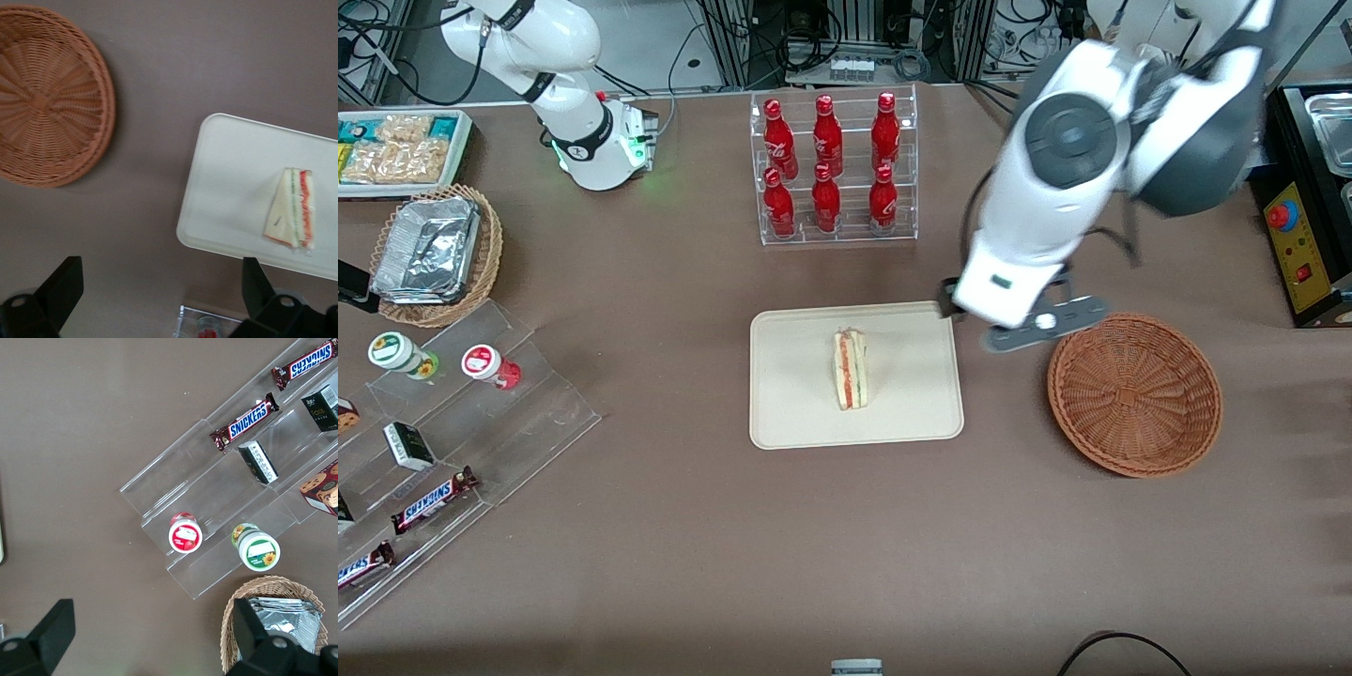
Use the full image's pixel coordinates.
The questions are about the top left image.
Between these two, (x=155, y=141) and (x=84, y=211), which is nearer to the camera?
(x=155, y=141)

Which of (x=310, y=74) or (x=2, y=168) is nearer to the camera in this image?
(x=310, y=74)

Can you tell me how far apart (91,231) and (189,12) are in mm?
448

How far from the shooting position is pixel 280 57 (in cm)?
45.1

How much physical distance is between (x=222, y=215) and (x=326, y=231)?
0.659 ft

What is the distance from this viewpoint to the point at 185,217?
0.53 metres

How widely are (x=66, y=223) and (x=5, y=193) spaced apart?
0.14 m

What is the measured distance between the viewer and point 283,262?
528 millimetres

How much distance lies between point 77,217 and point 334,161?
505mm

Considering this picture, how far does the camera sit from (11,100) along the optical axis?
513 millimetres

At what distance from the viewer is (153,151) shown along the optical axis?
0.51m

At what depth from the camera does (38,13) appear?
43.2 centimetres

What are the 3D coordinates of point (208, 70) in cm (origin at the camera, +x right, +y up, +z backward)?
(6.8, 17.1, -47.0)

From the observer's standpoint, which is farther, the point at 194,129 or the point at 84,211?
the point at 84,211

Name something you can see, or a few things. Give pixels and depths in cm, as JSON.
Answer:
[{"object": "cream tray", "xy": [232, 183], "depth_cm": 50.7}, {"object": "sandwich", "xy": [293, 207], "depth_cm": 47.6}, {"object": "reddish-brown wicker basket", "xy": [32, 96], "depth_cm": 50.4}]

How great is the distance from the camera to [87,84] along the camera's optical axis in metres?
0.49

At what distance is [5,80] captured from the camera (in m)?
0.51

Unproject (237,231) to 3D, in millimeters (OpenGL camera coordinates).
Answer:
(135, -123, -526)
